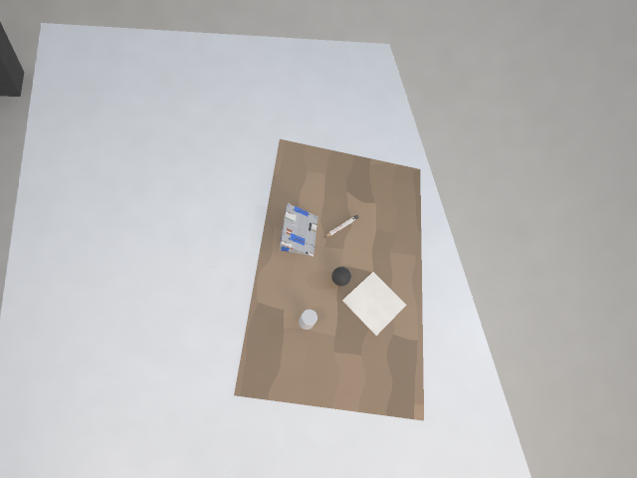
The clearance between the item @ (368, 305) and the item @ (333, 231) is 125 mm.
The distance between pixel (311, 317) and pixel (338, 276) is 111 mm.
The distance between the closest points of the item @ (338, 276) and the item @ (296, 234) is 60 mm.
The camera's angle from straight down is 30°.
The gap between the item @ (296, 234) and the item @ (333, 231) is 20 mm.
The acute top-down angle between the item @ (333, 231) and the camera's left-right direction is 39°.
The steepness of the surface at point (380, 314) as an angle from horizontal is 0°.
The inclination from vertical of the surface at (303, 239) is 66°.
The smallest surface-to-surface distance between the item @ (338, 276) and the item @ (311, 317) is 86 mm.
